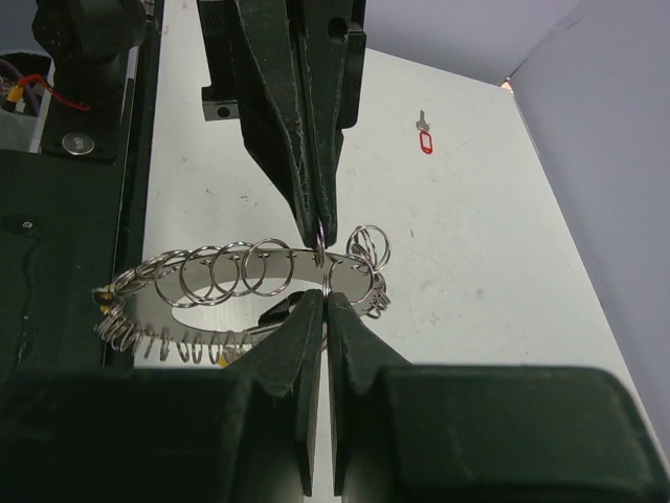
- nearest to cam (the spot at pixel (34, 30)|the spot at pixel (483, 350)): The spot at pixel (34, 30).
- the spot at pixel (252, 454) camera depth: 4.3cm.
- the spot at pixel (590, 152) camera range: 73.0cm.
- depth reading for the spot at pixel (409, 337): 50.3cm.
- the spot at pixel (144, 143) or the spot at pixel (472, 137) nearer camera: The spot at pixel (144, 143).
